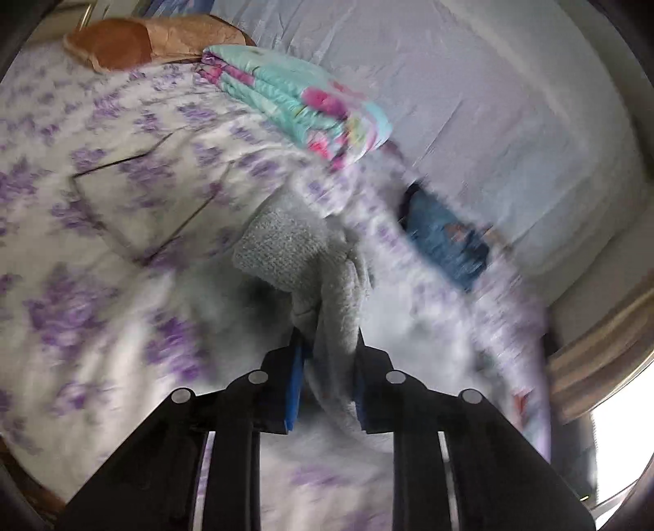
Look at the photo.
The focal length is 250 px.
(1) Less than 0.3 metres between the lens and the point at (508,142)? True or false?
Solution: False.
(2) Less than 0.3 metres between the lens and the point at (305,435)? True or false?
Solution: True.
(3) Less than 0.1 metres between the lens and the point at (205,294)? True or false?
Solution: False.
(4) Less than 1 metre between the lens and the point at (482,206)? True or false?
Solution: True.
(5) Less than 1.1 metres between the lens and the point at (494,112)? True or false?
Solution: True.
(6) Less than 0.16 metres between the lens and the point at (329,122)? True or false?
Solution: False.
